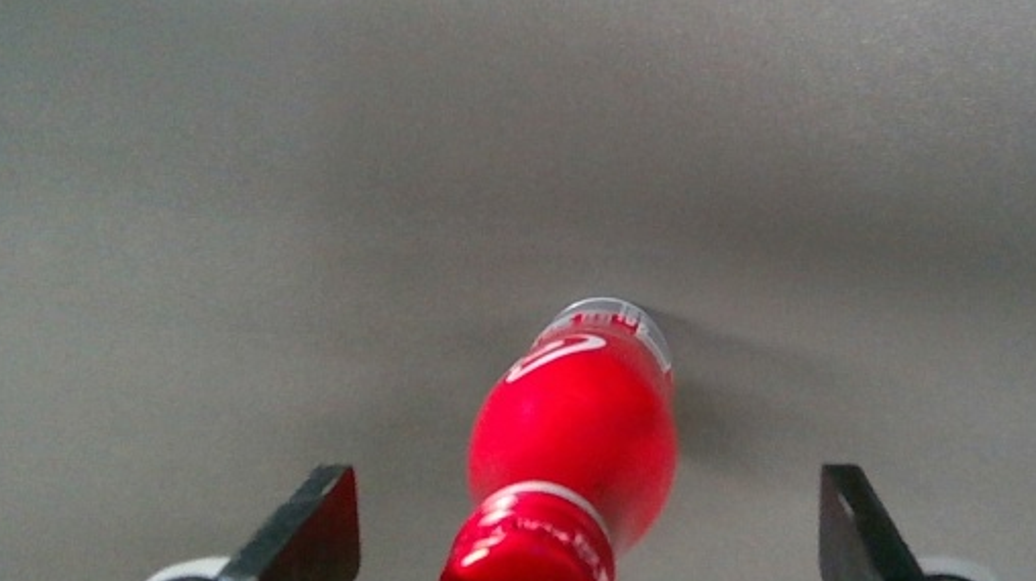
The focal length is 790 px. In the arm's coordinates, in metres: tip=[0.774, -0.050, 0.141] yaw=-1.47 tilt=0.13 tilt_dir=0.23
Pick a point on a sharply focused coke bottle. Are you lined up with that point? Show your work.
Sharply focused coke bottle: at (572, 443)
Going straight down, the gripper lands at: (579, 478)
Offset right in the image ≈ -0.002 m
Offset up in the image ≈ 0.006 m
Image right, in the arm's axes = (cos(yaw), sin(yaw)) = (cos(-1.47), sin(-1.47)) = (0.101, -0.995)
Image up, in the arm's axes = (-sin(yaw), cos(yaw)) = (0.995, 0.101)
Move = offset right · image right + offset up · image up = -0.002 · (0.101, -0.995) + 0.006 · (0.995, 0.101) = (0.006, 0.003) m
New position = tip + move = (0.774, -0.050) + (0.006, 0.003) = (0.780, -0.047) m
Length of the move = √(0.006² + 0.003²) = 0.007 m
Lined up (within 0.02 m)? 0.007 < 0.02, so yes
